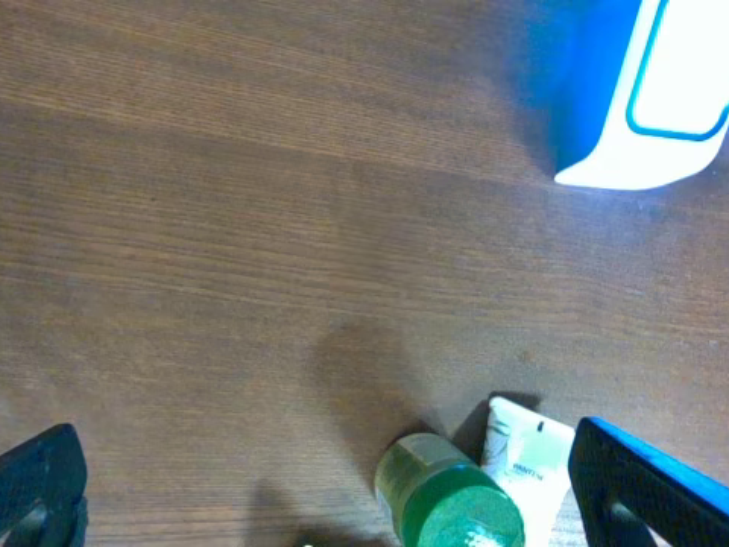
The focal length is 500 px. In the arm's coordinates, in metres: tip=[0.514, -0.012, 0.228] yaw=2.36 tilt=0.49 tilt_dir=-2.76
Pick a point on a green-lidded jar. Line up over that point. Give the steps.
Green-lidded jar: at (445, 506)
Going straight down, the gripper lands at: (256, 320)
Error right in the picture ≈ 0.099 m
Error up in the picture ≈ -0.097 m
Picture right, in the arm's axes = (cos(yaw), sin(yaw)) = (cos(2.36), sin(2.36)) = (-0.710, 0.704)
Picture up, in the arm's axes = (-sin(yaw), cos(yaw)) = (-0.704, -0.710)
Move = error right × picture right + error up × picture up = 0.099 × (-0.710, 0.704) + (-0.097) × (-0.704, -0.710) = (-0.002, 0.139) m
Goal = tip + move = (0.514, -0.012) + (-0.002, 0.139) = (0.512, 0.127) m
Length of the move = √((-0.002)² + 0.139²) = 0.139 m
Already lined up (within 0.02 m)? 0.139 ≥ 0.02, so no
